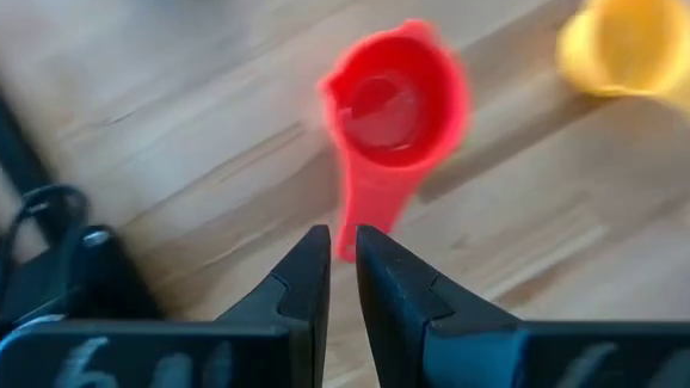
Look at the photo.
**To crop this photo so the red measuring cup at (394, 87) stays in but the yellow plastic measuring cup at (624, 37) is cut off, which side should I trim from, left or right?**
right

**Rotate this picture by 180°. Which side is the red measuring cup at (394, 87) on relative to the yellow plastic measuring cup at (624, 37), right or left?**
right

